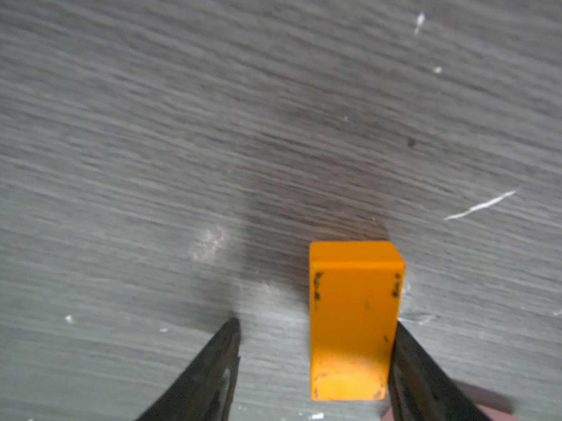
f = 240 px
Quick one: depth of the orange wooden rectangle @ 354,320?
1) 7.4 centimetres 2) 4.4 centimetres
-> 1
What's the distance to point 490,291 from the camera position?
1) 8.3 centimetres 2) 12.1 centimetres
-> 1
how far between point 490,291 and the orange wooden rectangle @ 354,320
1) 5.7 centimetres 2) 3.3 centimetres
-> 1
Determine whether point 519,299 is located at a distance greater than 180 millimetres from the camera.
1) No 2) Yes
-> 1
